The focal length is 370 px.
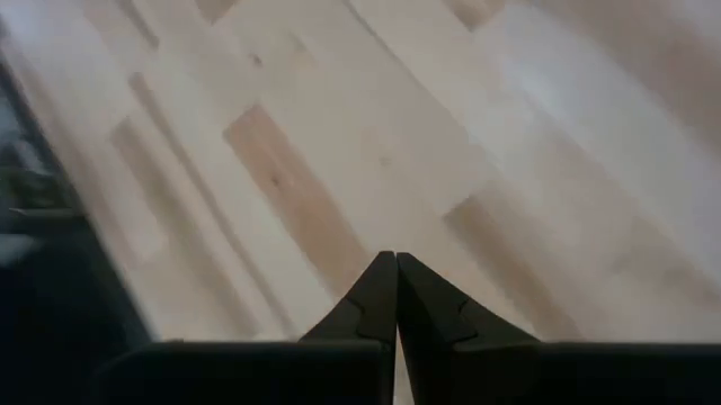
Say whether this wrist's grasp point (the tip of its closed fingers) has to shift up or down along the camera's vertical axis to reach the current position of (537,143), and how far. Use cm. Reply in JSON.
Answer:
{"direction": "up", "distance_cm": 5.5}

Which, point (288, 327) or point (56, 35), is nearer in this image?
point (288, 327)

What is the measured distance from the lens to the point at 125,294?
1.033 feet

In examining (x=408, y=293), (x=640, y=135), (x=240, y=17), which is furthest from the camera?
(x=240, y=17)

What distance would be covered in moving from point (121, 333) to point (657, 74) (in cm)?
42.5

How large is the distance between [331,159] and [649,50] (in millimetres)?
197

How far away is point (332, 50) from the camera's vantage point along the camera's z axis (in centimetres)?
26.4

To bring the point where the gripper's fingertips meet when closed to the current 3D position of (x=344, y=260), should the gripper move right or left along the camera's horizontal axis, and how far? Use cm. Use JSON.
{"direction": "left", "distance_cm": 2.2}

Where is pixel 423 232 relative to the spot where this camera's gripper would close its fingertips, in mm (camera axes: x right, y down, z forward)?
(30, -1, 128)

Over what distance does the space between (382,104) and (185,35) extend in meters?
0.187

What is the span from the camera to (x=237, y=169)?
285 millimetres

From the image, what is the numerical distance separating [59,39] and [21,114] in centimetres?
8.3

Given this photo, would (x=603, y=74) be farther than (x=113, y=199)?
No

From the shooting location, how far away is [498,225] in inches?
8.79

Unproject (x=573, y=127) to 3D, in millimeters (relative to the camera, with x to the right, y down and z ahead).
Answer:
(124, -45, 212)

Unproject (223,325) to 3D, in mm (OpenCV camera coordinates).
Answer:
(-106, 94, 283)

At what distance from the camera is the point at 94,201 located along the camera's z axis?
1.088 ft

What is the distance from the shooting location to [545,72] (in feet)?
0.716

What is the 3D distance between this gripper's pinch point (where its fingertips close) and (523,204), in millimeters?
141

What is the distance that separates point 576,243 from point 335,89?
0.184m

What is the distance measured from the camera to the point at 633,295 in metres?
0.199

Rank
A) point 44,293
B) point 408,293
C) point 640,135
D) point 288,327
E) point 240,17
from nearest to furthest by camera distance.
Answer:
point 408,293
point 640,135
point 288,327
point 240,17
point 44,293

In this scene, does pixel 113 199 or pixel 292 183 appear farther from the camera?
pixel 113 199

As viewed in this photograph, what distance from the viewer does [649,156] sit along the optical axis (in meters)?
0.200

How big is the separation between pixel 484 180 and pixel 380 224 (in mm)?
72

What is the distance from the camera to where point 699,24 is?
19.6 cm

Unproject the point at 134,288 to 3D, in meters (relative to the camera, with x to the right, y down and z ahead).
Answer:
(-0.193, 0.072, 0.312)
